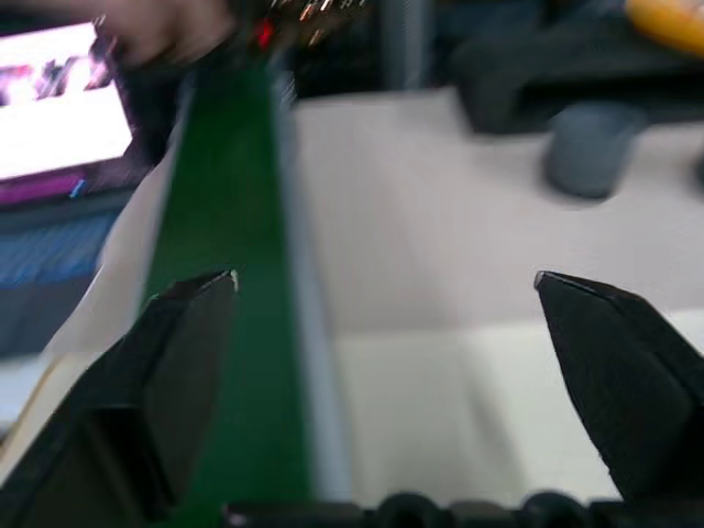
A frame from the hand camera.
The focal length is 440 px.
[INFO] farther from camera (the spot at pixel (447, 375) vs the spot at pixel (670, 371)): the spot at pixel (447, 375)
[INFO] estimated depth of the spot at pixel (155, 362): 6.4 cm
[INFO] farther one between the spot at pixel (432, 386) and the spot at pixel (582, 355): the spot at pixel (432, 386)
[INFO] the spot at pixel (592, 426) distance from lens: 8.1 cm
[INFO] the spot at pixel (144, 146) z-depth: 46.8 cm
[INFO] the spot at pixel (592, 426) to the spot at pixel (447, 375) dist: 13.9 cm
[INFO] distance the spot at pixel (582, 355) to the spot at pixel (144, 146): 49.2 cm
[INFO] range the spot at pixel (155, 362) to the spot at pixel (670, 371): 7.6 cm
